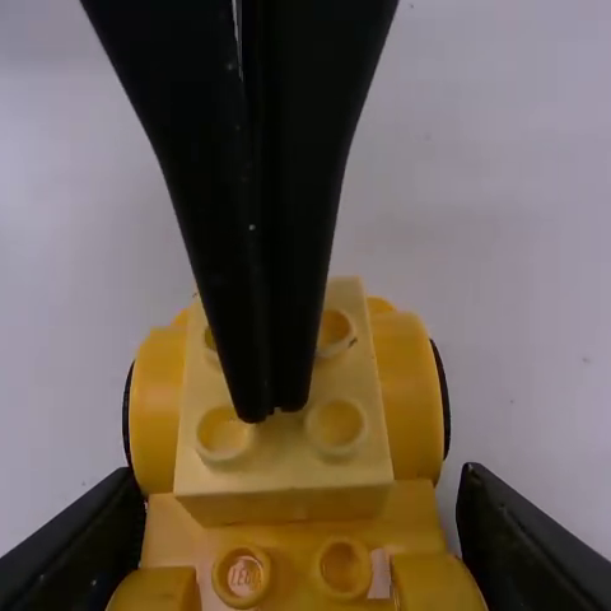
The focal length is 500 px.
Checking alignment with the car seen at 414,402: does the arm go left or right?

Right.

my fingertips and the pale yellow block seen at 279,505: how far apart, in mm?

23 mm.

